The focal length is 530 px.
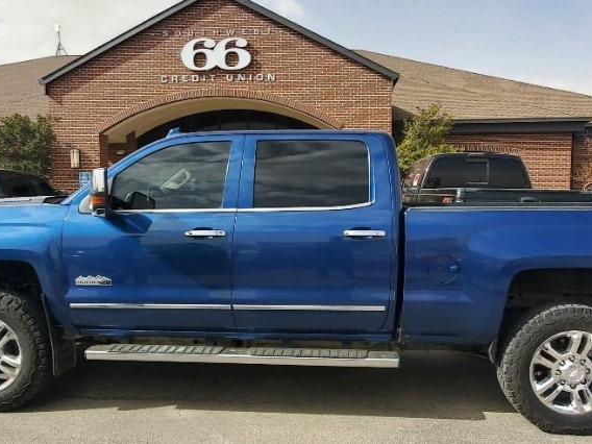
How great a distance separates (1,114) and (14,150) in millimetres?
2936

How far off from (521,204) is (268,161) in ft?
6.02

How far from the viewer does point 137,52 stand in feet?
43.1

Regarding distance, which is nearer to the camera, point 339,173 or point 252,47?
point 339,173

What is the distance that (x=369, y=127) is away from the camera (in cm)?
1285

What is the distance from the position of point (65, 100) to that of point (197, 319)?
11.3 meters

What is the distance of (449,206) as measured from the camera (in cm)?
367

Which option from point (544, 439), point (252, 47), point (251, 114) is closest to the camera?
point (544, 439)

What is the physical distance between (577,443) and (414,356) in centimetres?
192

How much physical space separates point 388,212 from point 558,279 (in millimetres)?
1327

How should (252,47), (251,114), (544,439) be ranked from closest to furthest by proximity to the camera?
(544,439)
(252,47)
(251,114)

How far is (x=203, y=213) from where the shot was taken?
3734mm

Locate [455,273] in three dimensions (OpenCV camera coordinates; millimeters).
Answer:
(1063, 343, 3504)

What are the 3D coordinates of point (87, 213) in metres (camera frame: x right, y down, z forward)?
(-1.48, -0.06, 3.80)

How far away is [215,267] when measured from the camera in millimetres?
3660

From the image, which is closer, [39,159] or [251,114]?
[39,159]

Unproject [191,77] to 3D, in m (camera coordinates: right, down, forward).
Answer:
(-2.59, -3.57, 13.18)

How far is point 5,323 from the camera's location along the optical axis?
151 inches

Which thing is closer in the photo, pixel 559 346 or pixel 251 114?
pixel 559 346

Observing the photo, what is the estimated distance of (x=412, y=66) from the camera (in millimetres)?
20341

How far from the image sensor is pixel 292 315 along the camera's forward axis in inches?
144

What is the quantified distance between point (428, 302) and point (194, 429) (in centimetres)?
180

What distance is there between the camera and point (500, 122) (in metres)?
13.7
